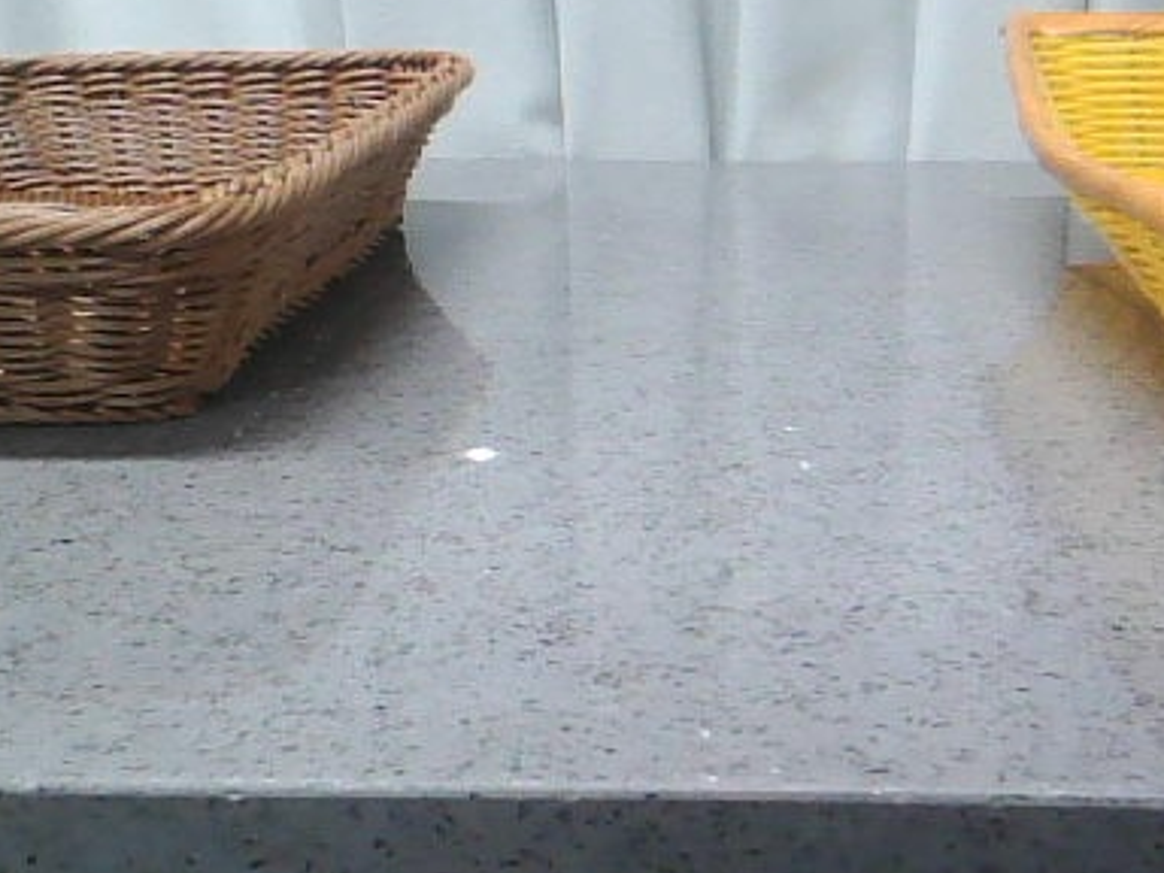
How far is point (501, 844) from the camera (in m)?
0.255
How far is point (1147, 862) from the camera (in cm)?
25.3
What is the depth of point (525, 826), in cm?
25.3
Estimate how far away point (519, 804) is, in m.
0.252
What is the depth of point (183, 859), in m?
0.257
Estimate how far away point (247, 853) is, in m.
0.256
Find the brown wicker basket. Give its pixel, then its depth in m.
(43, 237), 0.359 m
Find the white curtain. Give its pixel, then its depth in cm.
(598, 7), 79.8 cm
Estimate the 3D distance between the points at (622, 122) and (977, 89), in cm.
19.6
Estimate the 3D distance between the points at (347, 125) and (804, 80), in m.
0.269
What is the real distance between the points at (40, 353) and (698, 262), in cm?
51.3
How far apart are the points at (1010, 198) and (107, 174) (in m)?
0.466
